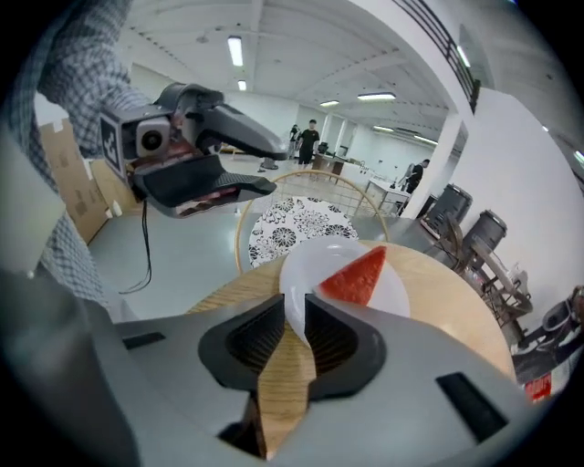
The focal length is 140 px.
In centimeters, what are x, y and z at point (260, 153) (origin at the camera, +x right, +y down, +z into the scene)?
(-2.3, -5.6, 9.5)

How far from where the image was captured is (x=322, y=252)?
0.170m

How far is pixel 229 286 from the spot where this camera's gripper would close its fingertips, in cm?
5.5

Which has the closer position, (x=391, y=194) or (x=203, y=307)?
(x=203, y=307)

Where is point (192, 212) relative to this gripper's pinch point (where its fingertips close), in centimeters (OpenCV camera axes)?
(-8.9, -6.9, 0.9)

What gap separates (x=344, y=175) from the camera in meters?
4.032

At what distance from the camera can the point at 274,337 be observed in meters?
0.089

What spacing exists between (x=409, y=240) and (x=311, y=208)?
2.088 m

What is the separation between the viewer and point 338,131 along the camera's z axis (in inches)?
188.50

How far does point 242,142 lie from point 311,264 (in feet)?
0.455

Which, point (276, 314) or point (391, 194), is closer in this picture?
point (276, 314)

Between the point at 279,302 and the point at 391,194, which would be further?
the point at 391,194

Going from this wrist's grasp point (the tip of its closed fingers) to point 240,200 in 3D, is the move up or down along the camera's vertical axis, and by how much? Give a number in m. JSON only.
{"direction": "up", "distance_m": 0.082}

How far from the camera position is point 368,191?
2227 mm

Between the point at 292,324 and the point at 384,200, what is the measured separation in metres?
2.428

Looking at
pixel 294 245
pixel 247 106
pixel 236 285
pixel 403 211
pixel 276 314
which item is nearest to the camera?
pixel 276 314

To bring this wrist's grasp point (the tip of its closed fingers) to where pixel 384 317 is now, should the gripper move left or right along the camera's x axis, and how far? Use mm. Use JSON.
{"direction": "right", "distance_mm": 58}

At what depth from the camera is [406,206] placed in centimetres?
231.4

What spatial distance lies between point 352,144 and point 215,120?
6423 mm

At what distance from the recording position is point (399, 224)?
2.050 metres

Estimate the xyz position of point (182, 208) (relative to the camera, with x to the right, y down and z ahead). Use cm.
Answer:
(-9.9, -1.8, 10.6)

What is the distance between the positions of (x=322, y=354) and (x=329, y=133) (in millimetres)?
6354

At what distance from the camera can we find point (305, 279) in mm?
140

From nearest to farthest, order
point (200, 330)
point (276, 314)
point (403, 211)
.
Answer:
1. point (200, 330)
2. point (276, 314)
3. point (403, 211)

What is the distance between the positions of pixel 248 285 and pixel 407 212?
329.4 cm

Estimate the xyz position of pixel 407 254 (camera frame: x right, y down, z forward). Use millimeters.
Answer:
(203, 47, 198)

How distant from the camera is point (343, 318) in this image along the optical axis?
2.55 inches
